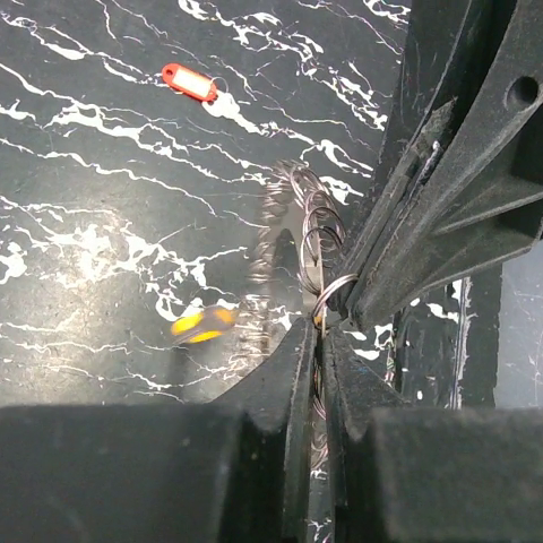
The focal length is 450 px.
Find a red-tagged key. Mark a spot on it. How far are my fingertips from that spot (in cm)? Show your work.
Where the fingertips would meet: at (316, 331), depth: about 14.9 cm
Red-tagged key: at (183, 79), depth: about 39.1 cm
Ahead = object depth - fingertip depth = 39.1 - 14.9 = 24.2 cm
Right of the fingertips: about -12.1 cm
Down from the fingertips: about -19.2 cm
Total distance = sqrt(ahead^2 + right^2 + down^2) = sqrt(24.2^2 + (-12.1)^2 + (-19.2)^2) = 33.2 cm
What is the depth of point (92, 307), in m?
0.33
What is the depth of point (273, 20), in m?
0.45
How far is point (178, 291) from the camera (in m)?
0.35
